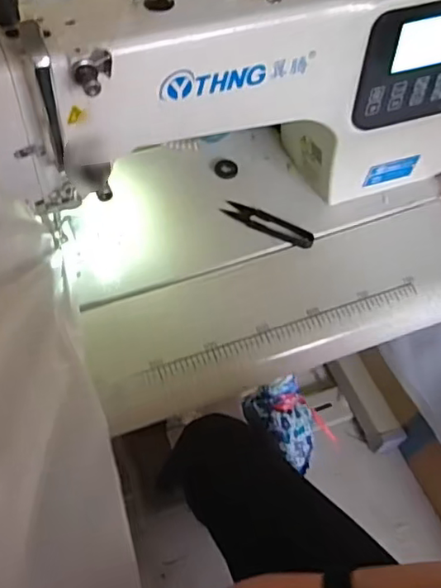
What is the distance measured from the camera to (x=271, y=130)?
676 mm

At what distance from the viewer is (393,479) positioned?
1225 mm

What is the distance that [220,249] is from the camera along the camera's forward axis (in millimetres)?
592

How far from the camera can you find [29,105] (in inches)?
15.50

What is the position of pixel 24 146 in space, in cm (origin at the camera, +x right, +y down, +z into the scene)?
(-14.4, -10.7, 41.3)

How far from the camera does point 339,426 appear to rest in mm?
1290

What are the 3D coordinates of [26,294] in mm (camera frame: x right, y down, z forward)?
(-176, 0, 514)

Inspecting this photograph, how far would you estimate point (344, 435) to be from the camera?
1.283m

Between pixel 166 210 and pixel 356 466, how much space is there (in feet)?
2.745

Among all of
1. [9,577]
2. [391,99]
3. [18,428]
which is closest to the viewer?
[9,577]

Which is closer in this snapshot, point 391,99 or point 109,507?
point 109,507

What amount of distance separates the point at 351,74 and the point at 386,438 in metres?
0.931

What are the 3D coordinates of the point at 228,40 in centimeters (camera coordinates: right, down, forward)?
(0.4, -18.0, 41.4)

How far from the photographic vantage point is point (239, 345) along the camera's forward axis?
529 mm

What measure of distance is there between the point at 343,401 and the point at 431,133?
2.659 feet

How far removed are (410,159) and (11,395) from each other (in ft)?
1.476

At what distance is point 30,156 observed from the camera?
42.5 centimetres

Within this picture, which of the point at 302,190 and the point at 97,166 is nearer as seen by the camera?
the point at 97,166

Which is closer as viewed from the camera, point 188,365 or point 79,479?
point 79,479

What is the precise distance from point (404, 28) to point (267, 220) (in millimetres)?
210

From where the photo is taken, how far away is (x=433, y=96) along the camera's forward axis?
0.525m

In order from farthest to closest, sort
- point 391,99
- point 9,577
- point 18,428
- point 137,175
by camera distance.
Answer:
point 137,175 → point 391,99 → point 18,428 → point 9,577

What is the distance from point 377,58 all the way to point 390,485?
965 millimetres
